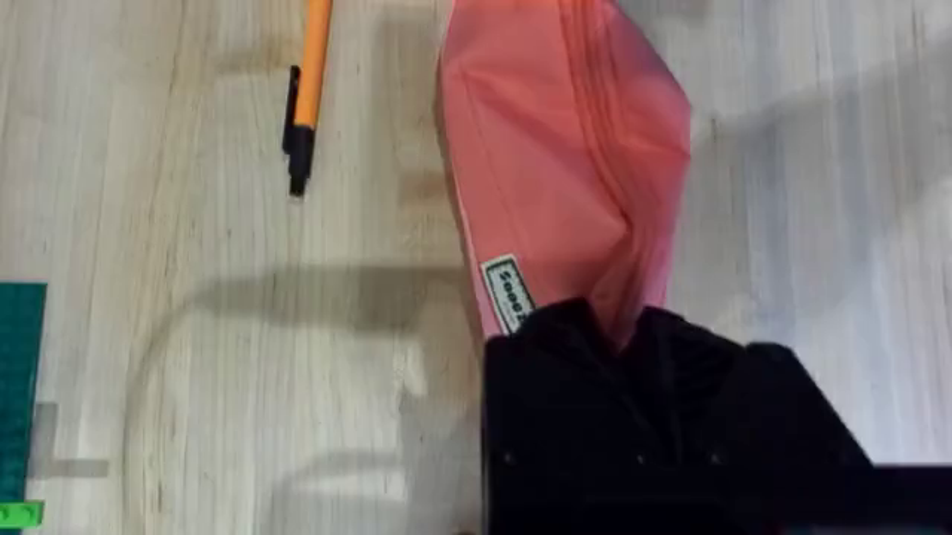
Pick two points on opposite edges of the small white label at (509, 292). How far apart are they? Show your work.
True size ≈ 1.4 cm
Endpoints: (491, 299), (526, 287)
Size in the image = √((526 − 491)² + (299 − 287)²) = 37 px
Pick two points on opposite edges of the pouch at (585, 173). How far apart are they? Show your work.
True size ≈ 9.0 cm
Endpoints: (451, 173), (684, 173)
Size in the image = 684 − 451 = 233 px
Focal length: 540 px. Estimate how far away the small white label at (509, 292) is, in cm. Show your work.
Depth = focal length × true size / size in the image = 540 × 1.4 / 37 = 20.4 cm
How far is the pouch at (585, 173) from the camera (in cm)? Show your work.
Depth = focal length × true size / size in the image = 540 × 9.0 / 233 = 20.9 cm
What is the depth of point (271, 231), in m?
0.257
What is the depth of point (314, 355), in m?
0.252
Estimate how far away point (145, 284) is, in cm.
24.8
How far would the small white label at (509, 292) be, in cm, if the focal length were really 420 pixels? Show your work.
Depth = focal length × true size / size in the image = 420 × 1.4 / 37 = 15.9 cm
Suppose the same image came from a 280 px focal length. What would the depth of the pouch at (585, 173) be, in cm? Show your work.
Depth = focal length × true size / size in the image = 280 × 9.0 / 233 = 10.8 cm
